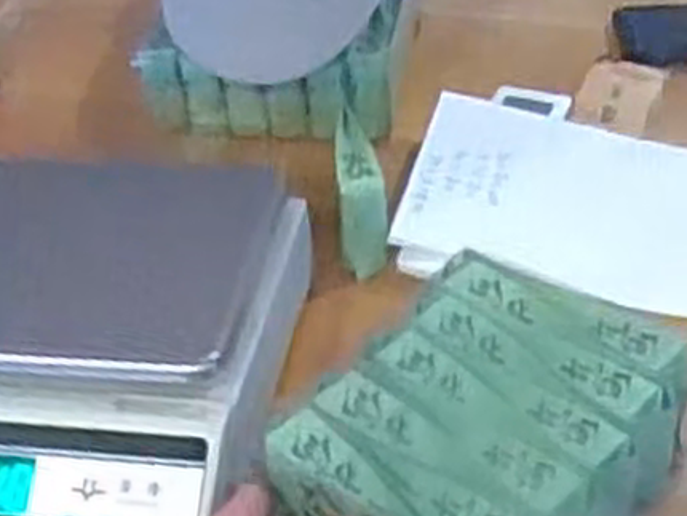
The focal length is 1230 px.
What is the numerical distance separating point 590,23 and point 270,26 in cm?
26.3

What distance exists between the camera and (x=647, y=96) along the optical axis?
810 millimetres

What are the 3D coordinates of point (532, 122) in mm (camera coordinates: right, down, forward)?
(120, -86, 783)

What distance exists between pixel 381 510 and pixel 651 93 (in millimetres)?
412

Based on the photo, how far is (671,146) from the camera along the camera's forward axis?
2.549ft

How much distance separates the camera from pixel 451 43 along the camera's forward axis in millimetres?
912

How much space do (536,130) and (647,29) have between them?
18.2 cm

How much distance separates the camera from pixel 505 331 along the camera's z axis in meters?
0.589

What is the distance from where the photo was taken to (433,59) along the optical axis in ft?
2.928

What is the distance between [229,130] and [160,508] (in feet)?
1.142

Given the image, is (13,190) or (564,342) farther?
(13,190)

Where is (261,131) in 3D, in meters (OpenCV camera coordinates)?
(-0.055, -0.084, 0.826)

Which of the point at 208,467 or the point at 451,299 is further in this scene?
the point at 451,299

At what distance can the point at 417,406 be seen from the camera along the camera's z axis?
553 millimetres

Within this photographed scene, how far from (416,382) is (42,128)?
1.336ft

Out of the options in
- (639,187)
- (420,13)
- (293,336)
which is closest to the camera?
(293,336)

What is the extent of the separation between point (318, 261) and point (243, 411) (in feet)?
0.518

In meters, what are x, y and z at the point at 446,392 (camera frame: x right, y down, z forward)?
(0.047, 0.061, 0.558)

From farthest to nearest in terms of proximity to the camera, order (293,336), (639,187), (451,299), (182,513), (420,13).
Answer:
(420,13)
(639,187)
(293,336)
(451,299)
(182,513)

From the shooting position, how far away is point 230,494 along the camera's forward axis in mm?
540

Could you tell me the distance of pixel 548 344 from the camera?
57.9cm

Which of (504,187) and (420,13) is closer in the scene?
(504,187)

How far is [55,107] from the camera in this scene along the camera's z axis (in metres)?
0.879
